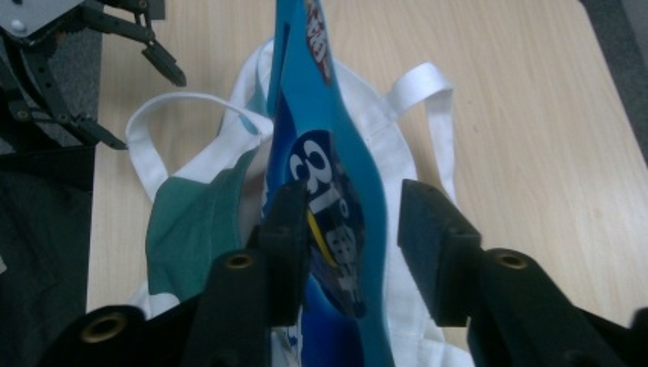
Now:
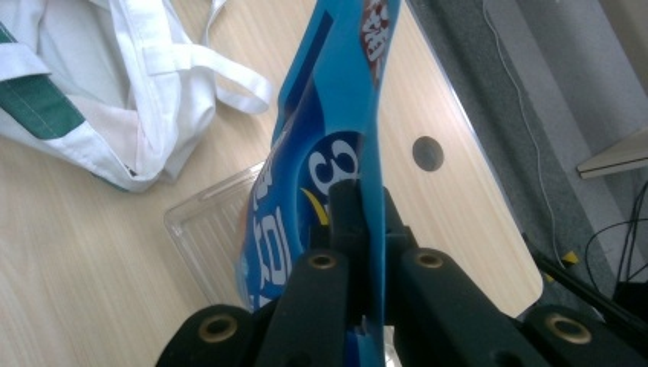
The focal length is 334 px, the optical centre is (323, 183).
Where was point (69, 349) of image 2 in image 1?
out of view
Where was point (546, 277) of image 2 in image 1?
out of view
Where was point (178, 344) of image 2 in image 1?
on the gripper
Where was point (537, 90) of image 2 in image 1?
out of view
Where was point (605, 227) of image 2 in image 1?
out of view
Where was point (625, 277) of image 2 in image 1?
out of view
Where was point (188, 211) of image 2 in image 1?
out of view
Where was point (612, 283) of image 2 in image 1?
out of view
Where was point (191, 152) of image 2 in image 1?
out of view
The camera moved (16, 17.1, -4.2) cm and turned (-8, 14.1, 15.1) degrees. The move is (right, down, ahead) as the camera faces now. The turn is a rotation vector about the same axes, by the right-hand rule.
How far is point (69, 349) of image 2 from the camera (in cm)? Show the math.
Same point in image 1: out of view, so can't triangulate
Estimated depth ≈ 29.8 cm
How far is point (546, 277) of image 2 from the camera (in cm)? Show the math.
Same point in image 1: out of view, so can't triangulate
Estimated depth ≈ 126.9 cm
